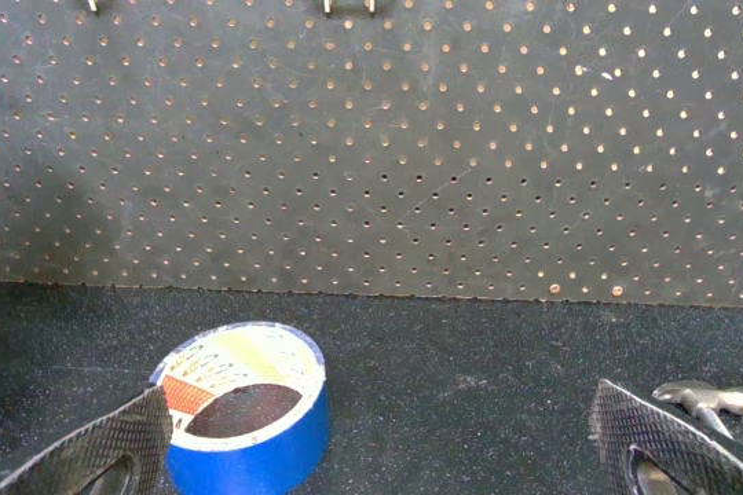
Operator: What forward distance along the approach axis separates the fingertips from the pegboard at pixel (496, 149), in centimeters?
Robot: About 24.8 centimeters
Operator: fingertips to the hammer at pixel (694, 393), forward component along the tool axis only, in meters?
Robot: About 0.137 meters
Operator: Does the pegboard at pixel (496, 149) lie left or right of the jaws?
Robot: Right
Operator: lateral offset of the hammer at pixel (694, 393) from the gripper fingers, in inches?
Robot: 7.7 inches to the right
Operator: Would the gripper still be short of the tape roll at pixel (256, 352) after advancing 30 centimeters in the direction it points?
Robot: No
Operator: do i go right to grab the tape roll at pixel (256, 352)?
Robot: No
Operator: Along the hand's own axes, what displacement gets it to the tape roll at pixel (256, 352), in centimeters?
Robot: 8.1 centimeters to the left, 11.5 centimeters down, 14.3 centimeters forward
